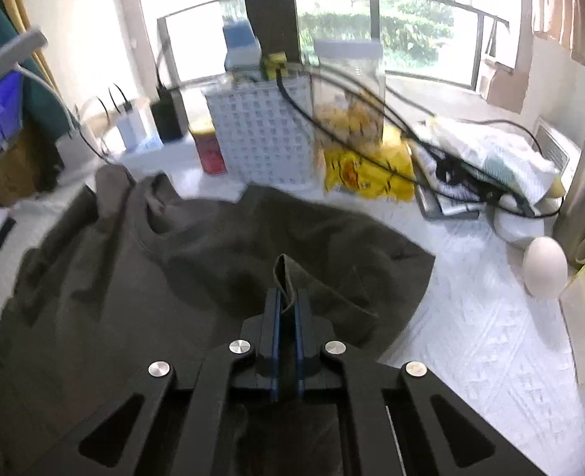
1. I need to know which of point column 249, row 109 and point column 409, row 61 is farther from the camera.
Point column 409, row 61, it's more distant.
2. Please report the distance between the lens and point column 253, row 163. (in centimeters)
The depth is 24.8 centimetres.
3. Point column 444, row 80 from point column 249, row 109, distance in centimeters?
It comes to 194.9 centimetres.
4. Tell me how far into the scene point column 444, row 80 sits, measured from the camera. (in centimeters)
Close to 139.0 centimetres.
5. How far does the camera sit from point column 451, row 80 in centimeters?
136.3 centimetres.
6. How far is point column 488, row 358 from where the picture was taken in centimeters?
Its depth is about 12.6 centimetres.
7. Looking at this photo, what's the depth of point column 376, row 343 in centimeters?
13.9 centimetres, roughly.
